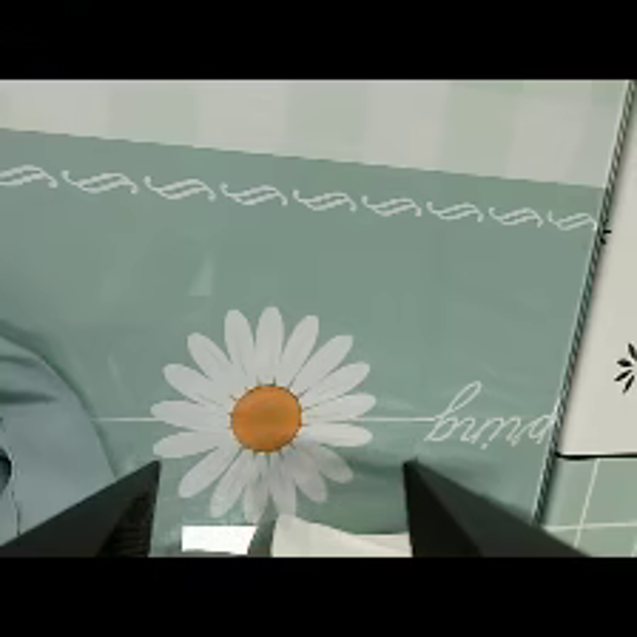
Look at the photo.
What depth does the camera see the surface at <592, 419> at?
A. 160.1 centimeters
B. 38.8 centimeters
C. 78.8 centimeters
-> B.
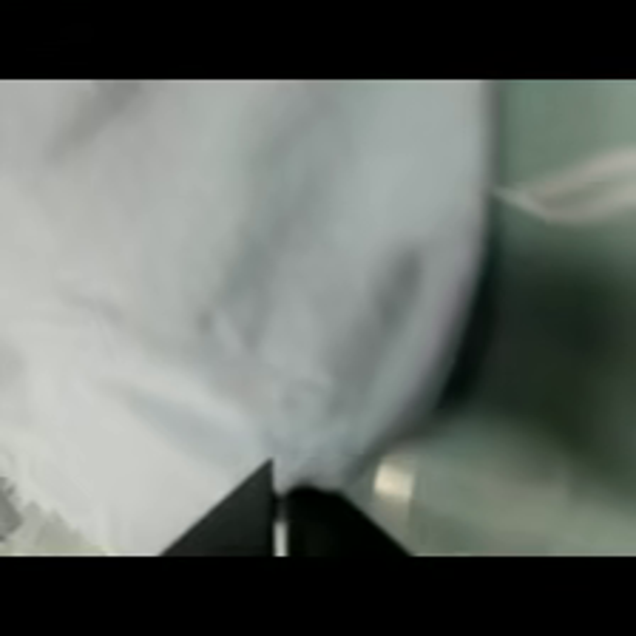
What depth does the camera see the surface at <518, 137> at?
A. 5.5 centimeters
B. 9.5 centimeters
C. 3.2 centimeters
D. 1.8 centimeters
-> B.
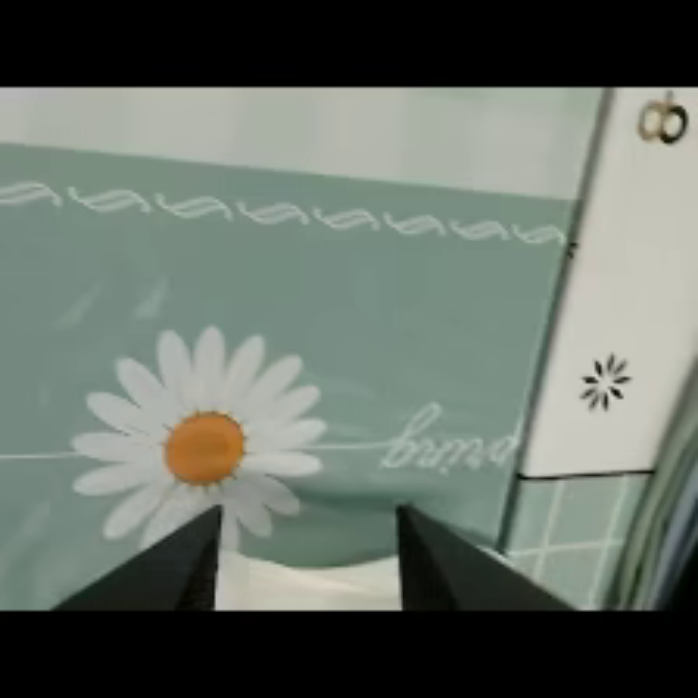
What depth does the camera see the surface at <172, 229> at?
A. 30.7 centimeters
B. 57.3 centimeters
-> A.
